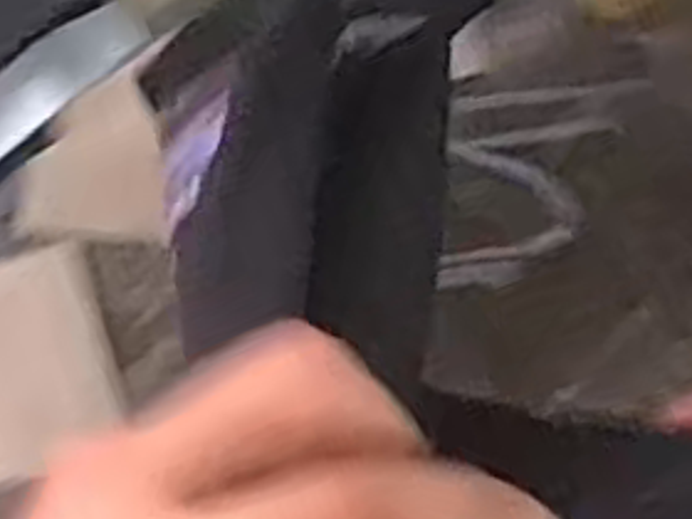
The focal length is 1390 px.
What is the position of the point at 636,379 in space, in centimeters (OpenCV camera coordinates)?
(31.6, 12.9, 155.9)

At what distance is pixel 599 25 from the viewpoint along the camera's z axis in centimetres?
161.9

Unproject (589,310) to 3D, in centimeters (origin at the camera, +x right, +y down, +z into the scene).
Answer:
(26.7, 5.4, 155.7)

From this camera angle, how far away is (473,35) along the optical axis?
1.58 m

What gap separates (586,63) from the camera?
1.63 metres

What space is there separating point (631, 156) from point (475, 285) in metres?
0.22

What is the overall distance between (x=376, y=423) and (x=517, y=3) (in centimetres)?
137.3

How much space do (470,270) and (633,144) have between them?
224 millimetres

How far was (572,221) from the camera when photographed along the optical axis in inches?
60.87

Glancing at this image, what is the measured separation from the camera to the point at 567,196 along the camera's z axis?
1.54 metres

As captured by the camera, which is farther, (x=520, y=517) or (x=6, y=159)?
(x=6, y=159)

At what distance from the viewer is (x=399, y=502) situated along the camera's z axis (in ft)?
0.82

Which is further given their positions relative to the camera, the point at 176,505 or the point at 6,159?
the point at 6,159

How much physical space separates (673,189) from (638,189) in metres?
0.04

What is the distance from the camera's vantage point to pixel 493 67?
5.256 ft

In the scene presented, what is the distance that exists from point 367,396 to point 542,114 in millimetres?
1402

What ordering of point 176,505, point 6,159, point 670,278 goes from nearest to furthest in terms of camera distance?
point 176,505 < point 6,159 < point 670,278

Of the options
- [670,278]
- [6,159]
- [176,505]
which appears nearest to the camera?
[176,505]

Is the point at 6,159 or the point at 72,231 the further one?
the point at 72,231

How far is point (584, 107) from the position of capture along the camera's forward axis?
1.64 m

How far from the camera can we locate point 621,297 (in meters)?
1.55

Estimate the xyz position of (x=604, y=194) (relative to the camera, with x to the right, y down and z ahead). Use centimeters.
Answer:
(28.1, -7.2, 153.6)

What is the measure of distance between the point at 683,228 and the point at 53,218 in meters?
0.69
